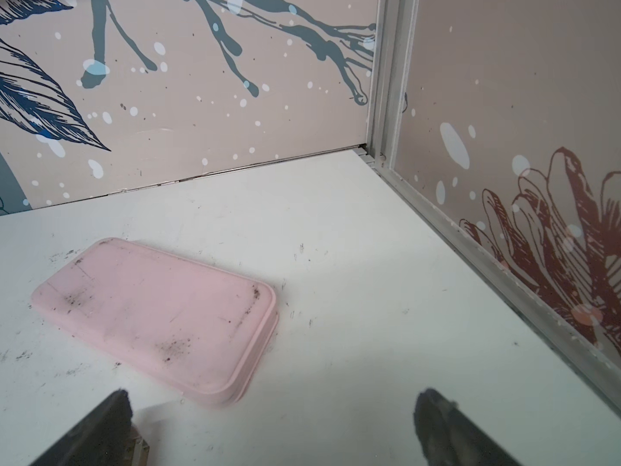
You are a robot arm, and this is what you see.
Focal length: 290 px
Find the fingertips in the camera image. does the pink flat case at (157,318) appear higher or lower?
higher
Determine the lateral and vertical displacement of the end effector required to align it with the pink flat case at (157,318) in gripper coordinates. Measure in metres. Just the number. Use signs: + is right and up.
(-0.083, -0.058)
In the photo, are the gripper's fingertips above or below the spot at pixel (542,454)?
above
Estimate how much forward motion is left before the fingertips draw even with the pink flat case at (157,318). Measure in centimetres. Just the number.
10.4
